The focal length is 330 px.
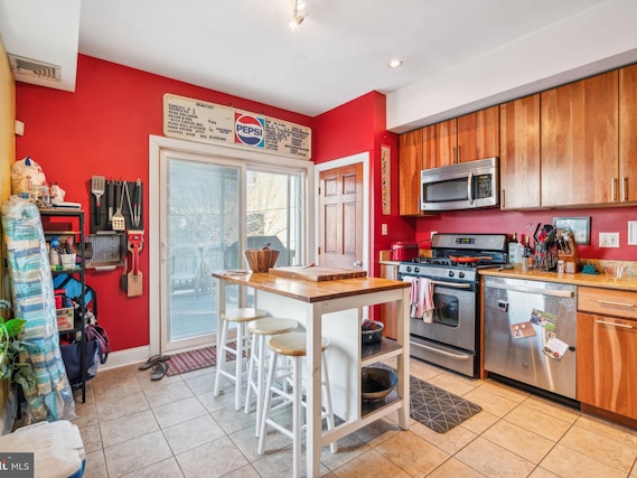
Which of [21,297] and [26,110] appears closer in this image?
[21,297]

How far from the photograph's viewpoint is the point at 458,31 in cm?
256

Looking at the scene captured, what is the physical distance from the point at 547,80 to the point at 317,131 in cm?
249

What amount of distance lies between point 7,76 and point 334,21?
2296 mm

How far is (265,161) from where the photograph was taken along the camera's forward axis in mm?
3901

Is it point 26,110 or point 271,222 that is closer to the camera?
point 26,110

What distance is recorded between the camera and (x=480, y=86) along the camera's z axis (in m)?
2.89

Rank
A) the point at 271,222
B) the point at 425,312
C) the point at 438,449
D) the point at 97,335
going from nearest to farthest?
1. the point at 438,449
2. the point at 97,335
3. the point at 425,312
4. the point at 271,222

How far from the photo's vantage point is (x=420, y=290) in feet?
10.1

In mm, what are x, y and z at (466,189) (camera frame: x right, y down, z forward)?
(1417, -473, 3201)

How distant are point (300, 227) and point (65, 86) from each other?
2.70m

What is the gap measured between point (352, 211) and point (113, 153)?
2.44 metres

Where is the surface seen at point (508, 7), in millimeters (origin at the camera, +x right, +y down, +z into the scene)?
(1291, -1573, 2268)

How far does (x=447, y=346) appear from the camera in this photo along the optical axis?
296 centimetres

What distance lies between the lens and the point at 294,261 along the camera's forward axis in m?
4.34

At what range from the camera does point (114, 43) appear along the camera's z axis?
2662 mm

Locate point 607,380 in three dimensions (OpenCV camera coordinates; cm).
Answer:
(183, 89, 212)

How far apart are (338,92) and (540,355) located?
3060 millimetres

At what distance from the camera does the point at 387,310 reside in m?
3.58

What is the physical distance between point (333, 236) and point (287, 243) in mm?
632

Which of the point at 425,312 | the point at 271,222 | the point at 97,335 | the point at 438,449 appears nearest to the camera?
the point at 438,449

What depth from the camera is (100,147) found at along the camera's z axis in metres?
2.89

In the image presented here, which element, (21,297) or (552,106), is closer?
(21,297)
